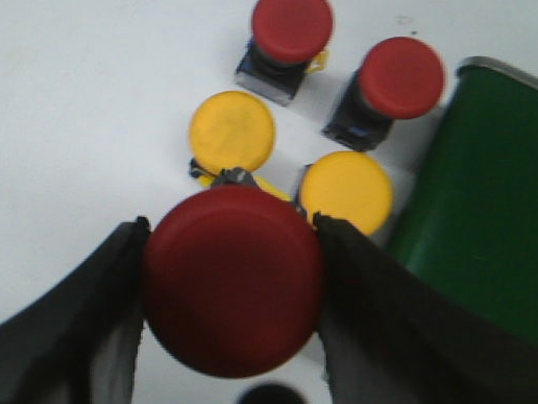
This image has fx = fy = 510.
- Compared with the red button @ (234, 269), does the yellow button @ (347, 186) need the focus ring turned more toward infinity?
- yes
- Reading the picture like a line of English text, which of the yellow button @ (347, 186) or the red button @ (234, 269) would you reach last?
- the yellow button
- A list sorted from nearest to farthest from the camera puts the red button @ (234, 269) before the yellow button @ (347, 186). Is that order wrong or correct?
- correct
